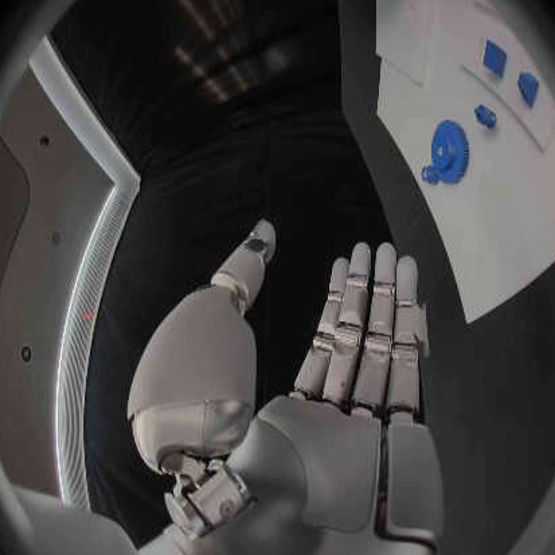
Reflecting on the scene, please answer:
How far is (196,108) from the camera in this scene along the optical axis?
1.099 metres

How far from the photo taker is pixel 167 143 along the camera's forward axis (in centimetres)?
126.0

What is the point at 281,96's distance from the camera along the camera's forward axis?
1094mm

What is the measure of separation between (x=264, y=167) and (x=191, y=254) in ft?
1.862

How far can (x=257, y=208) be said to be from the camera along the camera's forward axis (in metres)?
0.901

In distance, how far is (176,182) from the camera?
4.055ft

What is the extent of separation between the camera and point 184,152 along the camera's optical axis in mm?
1367

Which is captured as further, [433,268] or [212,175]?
[212,175]

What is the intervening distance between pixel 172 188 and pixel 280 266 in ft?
3.524

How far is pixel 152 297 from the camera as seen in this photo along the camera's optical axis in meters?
0.921

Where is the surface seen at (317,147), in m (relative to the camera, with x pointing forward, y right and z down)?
(0.962, 0.228, -0.608)

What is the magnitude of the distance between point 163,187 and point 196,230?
67.0 centimetres

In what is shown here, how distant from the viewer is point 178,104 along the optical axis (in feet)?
3.391

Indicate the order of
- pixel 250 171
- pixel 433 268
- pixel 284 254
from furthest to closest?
pixel 250 171, pixel 284 254, pixel 433 268

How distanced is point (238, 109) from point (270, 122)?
0.887 feet

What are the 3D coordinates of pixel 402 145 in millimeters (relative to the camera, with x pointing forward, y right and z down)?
(245, 212, -186)

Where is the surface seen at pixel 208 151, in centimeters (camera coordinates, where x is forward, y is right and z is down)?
(124.7, -52.3, -77.8)

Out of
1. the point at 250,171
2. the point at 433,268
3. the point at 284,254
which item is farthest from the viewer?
the point at 250,171

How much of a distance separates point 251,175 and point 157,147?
101.2 centimetres

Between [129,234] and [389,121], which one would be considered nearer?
[389,121]

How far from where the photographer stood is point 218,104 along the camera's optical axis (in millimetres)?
1109

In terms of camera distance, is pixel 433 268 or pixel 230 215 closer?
pixel 433 268

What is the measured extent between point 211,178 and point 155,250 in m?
0.525
